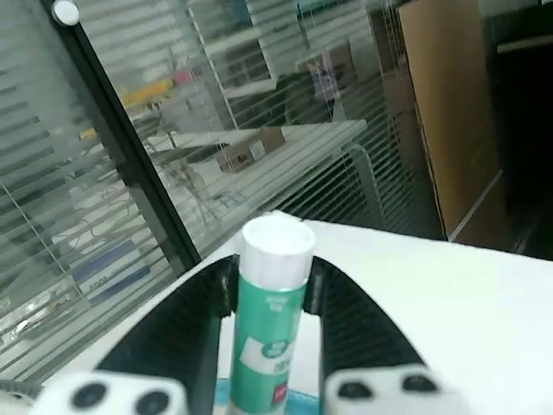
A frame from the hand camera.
distance from camera to point (138, 15)?
A. 23.6 cm
B. 39.3 cm
C. 65.4 cm
D. 14.2 cm
C.
How far does point (60, 290) lie from the point of view of this shot?
A. 65.5 cm
B. 26.1 cm
C. 41.4 cm
A.
Which one is closer up, point (469, 196) or point (156, 24)?
A. point (469, 196)
B. point (156, 24)
B.
between point (267, 12) and point (491, 91) which is further from camera
A. point (267, 12)
B. point (491, 91)
B.
Measure point (491, 91) to point (138, 15), straight line.
A. 38.6 cm
B. 226.1 cm
C. 69.6 cm
D. 125.4 cm
D.
What is the distance between point (267, 12) and point (156, 24), measured point to point?
A. 26.3 cm
B. 46.8 cm
A.
What depth would a depth sensor at the camera report for point (253, 109)?
A. 747.5 cm
B. 176.8 cm
C. 363.5 cm
D. 86.0 cm
D.
